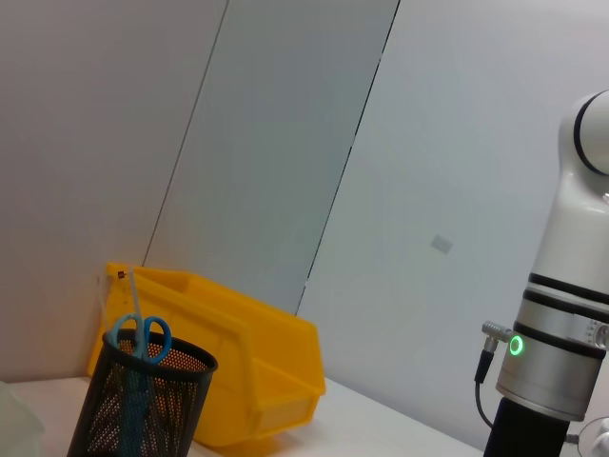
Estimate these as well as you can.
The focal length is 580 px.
how far away is the surface at (387, 161) from the camera in this shot
Answer:
approximately 0.969m
Measure the straight-line distance from the bin seen at (256, 381) to the surface at (404, 346).
Answer:
approximately 0.459m
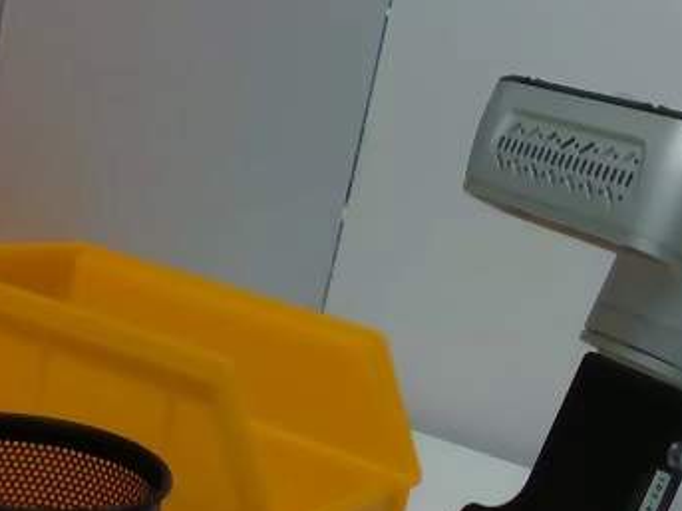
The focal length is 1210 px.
how far away is the surface at (432, 52) from the camera in this shot
Answer:
approximately 0.908m
Measure the straight-line distance from the surface at (663, 287) to the surface at (291, 287).
Answer:
approximately 0.510m
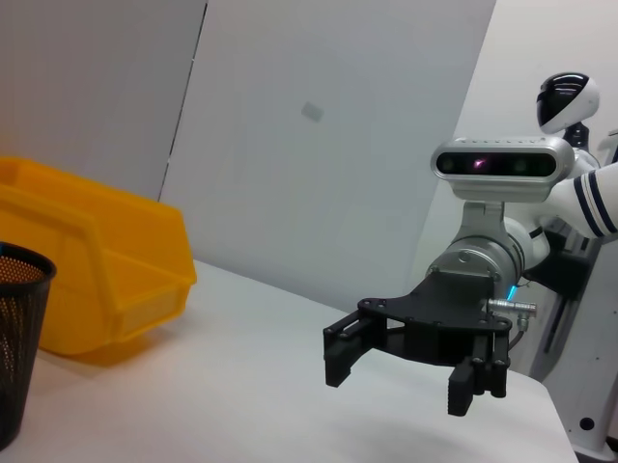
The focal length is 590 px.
how far away is the surface at (251, 367) from the camera in this shot
Answer:
approximately 0.556m
Measure the straight-line distance from the surface at (251, 367) to the yellow trash can seen at (98, 271).
Answer:
approximately 0.183m
